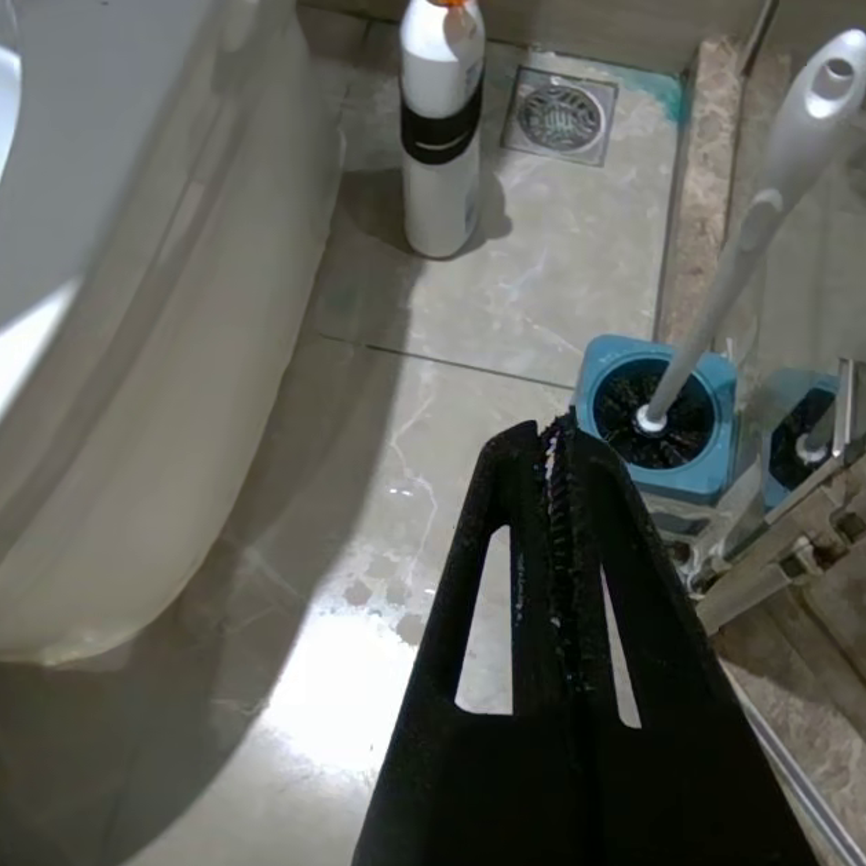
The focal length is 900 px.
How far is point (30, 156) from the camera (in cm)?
34.4
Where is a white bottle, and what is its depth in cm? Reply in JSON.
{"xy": [439, 131], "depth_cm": 65.1}
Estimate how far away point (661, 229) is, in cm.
82.4
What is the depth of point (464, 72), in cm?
60.8
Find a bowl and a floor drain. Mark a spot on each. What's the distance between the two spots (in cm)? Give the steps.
Bowl: at (28, 455), depth ≈ 34.8 cm
Floor drain: at (565, 114), depth ≈ 86.2 cm
Difference in the image plane ≈ 44.8 cm
Depth difference = 86.2 − 34.8 = 51.4 cm
Straight-line distance = √(difference in the image plane² + depth difference²) = √(44.8² + 51.4²) = 68.2 cm
